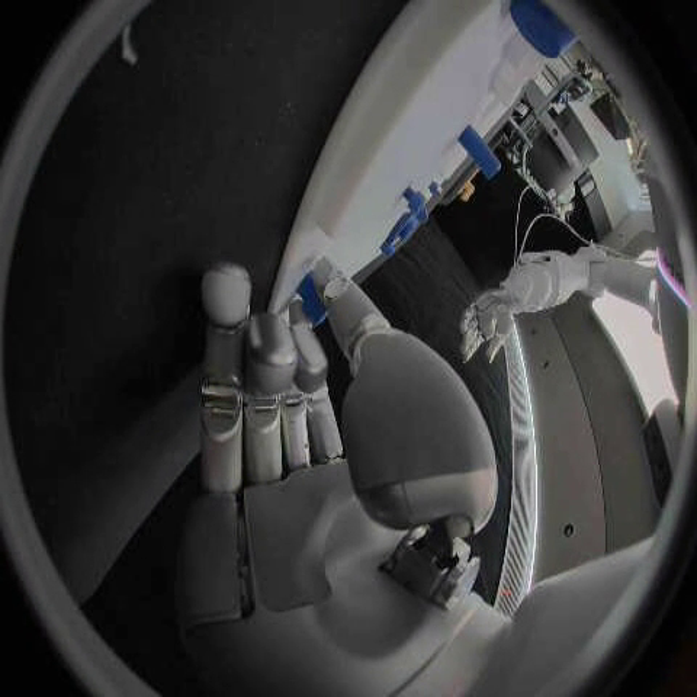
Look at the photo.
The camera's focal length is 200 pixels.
Prompt: Depth-wise, how much farther is pixel (298,275) than pixel (166,333), in centimetres?
Response: 5.7

Prompt: For this image, determine the depth of the peg at (312,301). Answer in centimetres.
Response: 12.4

Prompt: Guess how far pixel (381,288) is from the lens. Answer in centimetres.
Response: 104.9

Prompt: What's the camera depth reading for pixel (182,362), in centimetres?
Response: 8.0

Prompt: Guess how far pixel (386,307) is from the lens. Answer in centimetres.
Response: 100.3

Prompt: So is pixel (262,273) further from the camera than 20 centimeters, would you say? Answer yes or no.
Response: No.

Prompt: Estimate how far from the lens pixel (424,249) is. Answer in centimetres.
Response: 159.8

Prompt: Between pixel (424,249) and the peg at (312,301), how far is it, in centimetres?
Response: 180.0

